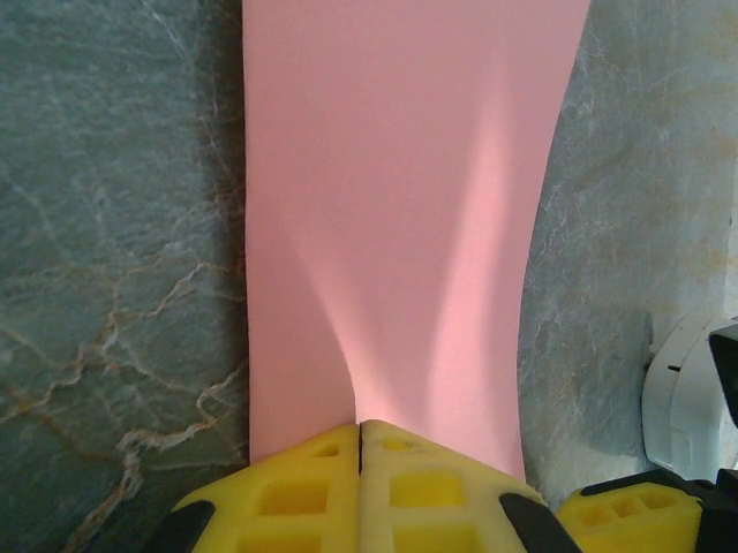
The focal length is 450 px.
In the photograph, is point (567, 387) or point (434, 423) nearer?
point (434, 423)

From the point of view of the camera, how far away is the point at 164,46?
0.06 metres

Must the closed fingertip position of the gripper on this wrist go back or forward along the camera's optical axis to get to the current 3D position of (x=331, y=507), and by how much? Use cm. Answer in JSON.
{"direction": "back", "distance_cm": 3.2}

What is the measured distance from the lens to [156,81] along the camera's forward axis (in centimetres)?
6.3

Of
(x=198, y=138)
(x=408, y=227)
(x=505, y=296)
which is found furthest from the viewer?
(x=505, y=296)

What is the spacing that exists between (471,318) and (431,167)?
0.04 metres

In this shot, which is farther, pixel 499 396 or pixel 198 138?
pixel 499 396

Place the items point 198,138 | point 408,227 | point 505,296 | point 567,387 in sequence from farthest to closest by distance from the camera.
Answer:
point 567,387 > point 505,296 > point 408,227 > point 198,138

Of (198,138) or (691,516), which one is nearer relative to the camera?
(198,138)

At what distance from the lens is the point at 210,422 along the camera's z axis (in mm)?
73

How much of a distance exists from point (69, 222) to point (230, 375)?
0.108ft

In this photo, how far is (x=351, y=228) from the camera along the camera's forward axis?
9.1 cm

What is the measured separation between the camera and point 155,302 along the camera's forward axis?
0.215 feet

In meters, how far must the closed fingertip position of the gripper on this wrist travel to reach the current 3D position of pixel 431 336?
0.03

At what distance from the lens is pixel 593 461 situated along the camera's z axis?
21.8cm

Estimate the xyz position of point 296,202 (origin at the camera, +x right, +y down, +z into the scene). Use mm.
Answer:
(-12, -13, 81)

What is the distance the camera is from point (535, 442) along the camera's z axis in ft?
0.55

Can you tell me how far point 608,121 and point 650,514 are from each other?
0.16m

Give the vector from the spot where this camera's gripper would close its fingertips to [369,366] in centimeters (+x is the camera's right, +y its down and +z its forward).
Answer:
(0.0, -1.5, 0.5)

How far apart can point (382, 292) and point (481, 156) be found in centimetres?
5.2

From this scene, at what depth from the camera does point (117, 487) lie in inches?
2.50

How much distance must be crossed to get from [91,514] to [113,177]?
0.05 metres

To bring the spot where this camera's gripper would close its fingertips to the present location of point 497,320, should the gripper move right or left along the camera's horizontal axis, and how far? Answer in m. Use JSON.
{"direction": "right", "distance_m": 0.040}

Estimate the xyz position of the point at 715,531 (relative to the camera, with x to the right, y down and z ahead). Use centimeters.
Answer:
(12.2, 8.8, 15.6)

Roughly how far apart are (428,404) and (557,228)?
90mm

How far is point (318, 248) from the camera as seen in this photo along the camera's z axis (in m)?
0.09

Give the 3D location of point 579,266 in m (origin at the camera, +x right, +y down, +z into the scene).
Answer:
(0.088, -0.004, 0.185)
